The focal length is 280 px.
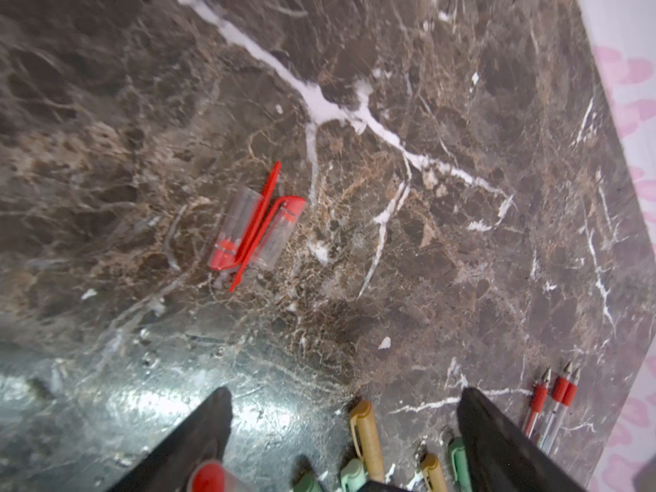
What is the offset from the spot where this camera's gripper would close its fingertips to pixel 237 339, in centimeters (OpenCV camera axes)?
(-5.1, -0.7, 4.5)

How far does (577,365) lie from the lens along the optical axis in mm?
370

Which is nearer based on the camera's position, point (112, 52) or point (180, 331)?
point (112, 52)

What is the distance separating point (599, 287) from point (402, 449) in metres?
0.345

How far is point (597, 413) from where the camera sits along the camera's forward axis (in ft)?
1.528

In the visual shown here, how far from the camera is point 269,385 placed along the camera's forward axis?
0.503 feet

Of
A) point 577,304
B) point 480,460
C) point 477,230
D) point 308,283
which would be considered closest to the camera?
point 480,460

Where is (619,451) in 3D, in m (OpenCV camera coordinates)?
(0.637, 0.419, 0.560)

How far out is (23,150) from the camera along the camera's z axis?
0.311ft

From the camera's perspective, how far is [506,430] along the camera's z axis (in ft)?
0.235

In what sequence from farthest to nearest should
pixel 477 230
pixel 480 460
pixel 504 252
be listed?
pixel 504 252 > pixel 477 230 > pixel 480 460

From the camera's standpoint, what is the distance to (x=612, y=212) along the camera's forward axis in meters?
0.317

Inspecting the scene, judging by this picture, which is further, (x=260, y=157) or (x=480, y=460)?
(x=260, y=157)

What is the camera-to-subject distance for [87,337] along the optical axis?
0.113 meters

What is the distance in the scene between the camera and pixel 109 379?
0.391ft

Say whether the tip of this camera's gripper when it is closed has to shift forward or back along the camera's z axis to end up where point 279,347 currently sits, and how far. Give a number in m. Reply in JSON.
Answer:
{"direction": "forward", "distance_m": 0.056}

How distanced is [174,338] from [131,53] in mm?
105

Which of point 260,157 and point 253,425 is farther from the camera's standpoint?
point 253,425

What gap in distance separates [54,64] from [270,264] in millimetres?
96

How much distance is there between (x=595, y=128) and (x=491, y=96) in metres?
0.171

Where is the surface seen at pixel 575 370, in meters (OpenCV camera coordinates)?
(0.345, 0.162, 0.362)

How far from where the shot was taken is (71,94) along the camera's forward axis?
0.097 m

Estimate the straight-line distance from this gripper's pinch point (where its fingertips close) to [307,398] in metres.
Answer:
0.082

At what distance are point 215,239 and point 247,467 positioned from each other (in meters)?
0.124

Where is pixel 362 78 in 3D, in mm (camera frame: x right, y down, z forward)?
(18, -80, 140)

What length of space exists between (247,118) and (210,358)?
105mm

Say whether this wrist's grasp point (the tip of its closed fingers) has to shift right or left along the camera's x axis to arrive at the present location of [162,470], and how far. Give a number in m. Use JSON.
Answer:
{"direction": "left", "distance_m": 0.044}
